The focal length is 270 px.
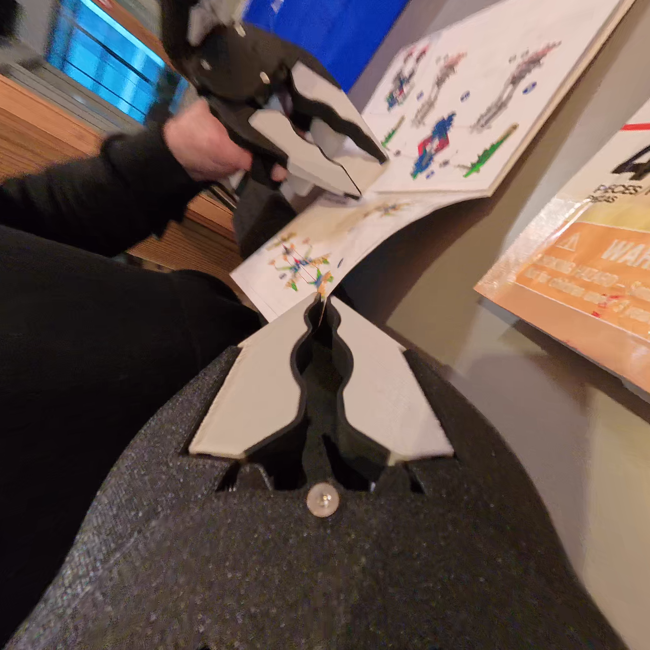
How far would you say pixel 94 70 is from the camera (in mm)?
4393

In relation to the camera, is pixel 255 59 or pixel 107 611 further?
pixel 255 59

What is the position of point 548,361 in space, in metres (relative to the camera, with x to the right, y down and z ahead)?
(0.106, 0.017, 0.130)

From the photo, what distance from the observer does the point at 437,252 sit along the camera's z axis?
0.615ft

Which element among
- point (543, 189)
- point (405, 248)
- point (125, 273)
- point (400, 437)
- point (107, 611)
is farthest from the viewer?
point (125, 273)

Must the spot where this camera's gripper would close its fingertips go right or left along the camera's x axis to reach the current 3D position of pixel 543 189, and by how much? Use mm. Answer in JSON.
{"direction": "right", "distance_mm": 120}

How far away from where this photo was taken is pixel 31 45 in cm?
402.5

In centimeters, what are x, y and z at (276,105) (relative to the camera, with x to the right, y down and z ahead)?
(-4.3, -19.5, 24.2)

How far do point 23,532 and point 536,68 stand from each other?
370 mm

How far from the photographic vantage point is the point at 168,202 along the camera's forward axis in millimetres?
327

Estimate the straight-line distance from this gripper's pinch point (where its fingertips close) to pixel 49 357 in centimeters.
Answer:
16.9

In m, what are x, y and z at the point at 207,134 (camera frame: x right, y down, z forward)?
(-0.110, -0.177, 0.254)

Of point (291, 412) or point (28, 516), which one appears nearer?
point (291, 412)

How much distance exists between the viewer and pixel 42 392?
0.152 meters

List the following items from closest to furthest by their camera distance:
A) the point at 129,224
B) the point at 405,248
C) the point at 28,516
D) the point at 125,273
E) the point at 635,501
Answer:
the point at 635,501, the point at 28,516, the point at 405,248, the point at 125,273, the point at 129,224

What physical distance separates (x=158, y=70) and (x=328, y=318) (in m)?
6.761

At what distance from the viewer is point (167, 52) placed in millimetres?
213

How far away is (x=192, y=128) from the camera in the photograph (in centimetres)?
25.9

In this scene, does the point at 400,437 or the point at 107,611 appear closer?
the point at 107,611

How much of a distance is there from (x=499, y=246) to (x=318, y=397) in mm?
154

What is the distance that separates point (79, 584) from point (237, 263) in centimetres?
79.4

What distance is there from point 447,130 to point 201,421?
0.250 metres

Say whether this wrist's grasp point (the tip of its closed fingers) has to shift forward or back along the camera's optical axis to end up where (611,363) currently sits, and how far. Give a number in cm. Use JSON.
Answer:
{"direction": "back", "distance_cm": 6.7}

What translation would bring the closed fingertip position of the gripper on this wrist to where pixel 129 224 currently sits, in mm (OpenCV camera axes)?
(-239, -108, 181)

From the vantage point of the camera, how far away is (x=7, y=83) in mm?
505

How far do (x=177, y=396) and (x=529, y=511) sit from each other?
0.285 feet

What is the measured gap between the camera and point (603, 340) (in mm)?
90
